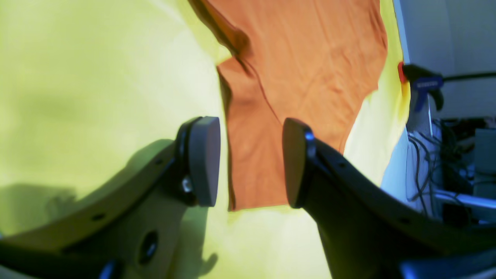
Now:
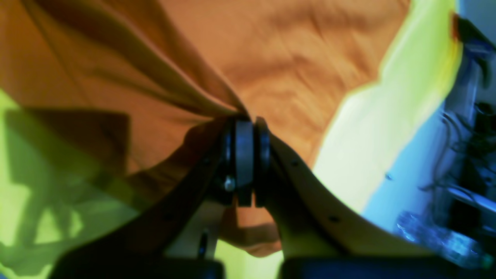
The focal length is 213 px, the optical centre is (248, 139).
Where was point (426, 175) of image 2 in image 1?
[410, 187]
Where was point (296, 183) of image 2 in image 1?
on the gripper
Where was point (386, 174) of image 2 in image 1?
hidden
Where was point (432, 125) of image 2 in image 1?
[401, 147]
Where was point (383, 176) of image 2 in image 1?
hidden
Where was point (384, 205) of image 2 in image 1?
hidden
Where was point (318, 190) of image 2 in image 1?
on the gripper
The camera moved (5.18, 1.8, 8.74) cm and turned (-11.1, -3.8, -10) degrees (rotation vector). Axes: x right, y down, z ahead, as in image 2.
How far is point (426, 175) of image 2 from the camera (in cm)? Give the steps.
Same point in image 1: (410, 187)
Lens distortion: small
Without the rotation = (410, 187) rotated by (11.1, 3.8, 10) degrees = (419, 175)
Shift in x = 419 - 426 = -7 px, too small to triangulate
Depth ≈ 57.0 cm
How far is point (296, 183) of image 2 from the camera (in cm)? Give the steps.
Same point in image 1: it moves with the camera, so can't triangulate
Depth ≈ 7.1 cm
